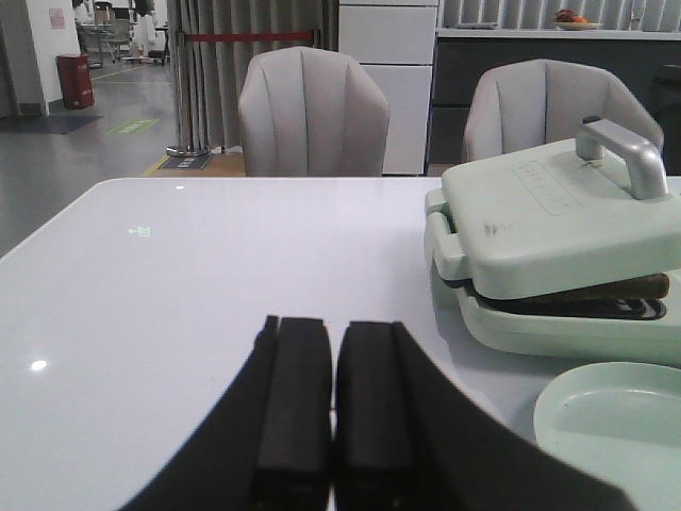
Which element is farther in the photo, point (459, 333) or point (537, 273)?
point (459, 333)

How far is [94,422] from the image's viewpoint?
0.36 meters

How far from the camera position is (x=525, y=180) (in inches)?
19.51

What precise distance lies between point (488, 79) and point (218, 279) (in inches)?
41.10

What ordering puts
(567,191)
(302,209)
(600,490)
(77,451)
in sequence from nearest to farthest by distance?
1. (600,490)
2. (77,451)
3. (567,191)
4. (302,209)

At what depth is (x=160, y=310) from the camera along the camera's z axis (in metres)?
0.50

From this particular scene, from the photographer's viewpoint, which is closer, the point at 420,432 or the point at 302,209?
the point at 420,432

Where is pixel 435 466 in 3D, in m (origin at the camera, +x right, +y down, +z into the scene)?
(0.012, 0.030, 0.067)

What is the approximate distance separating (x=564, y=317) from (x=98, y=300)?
16.59 inches

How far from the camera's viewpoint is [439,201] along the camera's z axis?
1.774ft

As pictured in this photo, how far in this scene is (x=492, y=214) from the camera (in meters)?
0.45

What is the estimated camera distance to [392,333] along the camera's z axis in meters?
0.11

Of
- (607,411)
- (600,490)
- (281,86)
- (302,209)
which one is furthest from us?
(281,86)

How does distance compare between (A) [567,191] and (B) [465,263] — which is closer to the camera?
(B) [465,263]

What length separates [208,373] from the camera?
41.3 centimetres

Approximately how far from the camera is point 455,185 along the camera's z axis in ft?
1.77

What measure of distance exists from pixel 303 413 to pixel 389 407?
0.01 meters

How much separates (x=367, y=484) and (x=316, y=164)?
1704mm

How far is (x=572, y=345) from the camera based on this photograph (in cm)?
39.2

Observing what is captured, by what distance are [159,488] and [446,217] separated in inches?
18.74

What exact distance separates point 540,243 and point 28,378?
1.313 ft

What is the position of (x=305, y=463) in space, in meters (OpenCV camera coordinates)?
(-0.005, 0.032, 0.074)

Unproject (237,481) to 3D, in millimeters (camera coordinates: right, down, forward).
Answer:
(-13, 30, 64)
